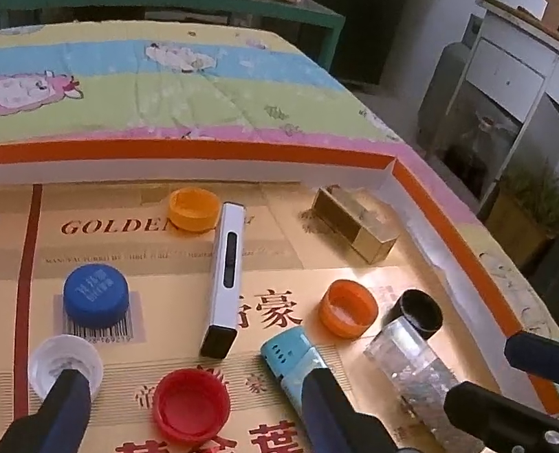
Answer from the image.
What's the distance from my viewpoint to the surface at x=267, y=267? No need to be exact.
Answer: The surface at x=267, y=267 sits about 23 cm away.
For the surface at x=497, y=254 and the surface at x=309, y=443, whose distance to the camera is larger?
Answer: The surface at x=497, y=254, it's more distant.
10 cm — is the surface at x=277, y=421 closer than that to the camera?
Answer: no
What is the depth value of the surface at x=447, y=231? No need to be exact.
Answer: About 28 cm from the camera.
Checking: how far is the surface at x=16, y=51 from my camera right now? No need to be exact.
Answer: Estimated at 41 cm.
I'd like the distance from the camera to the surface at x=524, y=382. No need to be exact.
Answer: Maybe 21 cm.
